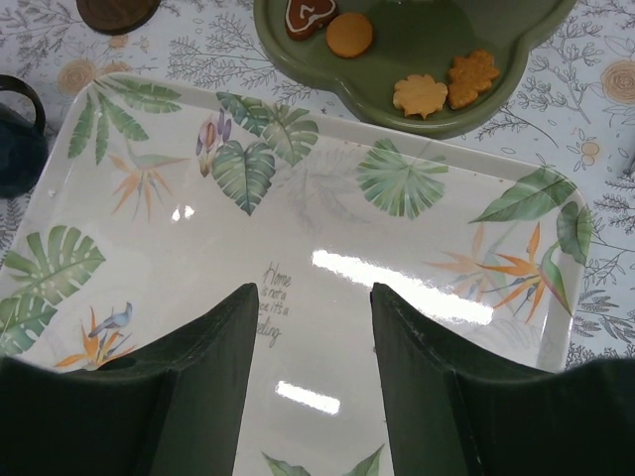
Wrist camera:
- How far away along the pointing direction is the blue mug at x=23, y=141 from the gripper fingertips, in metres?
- I'd say 0.199 m.
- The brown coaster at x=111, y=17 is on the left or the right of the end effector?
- Hmm, left.
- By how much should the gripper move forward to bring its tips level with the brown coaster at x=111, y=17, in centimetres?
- 33.4 cm along the approach axis.
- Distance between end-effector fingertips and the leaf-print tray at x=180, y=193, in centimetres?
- Something like 23.0 cm.
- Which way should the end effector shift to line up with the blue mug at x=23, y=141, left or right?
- Left, judging by the image.
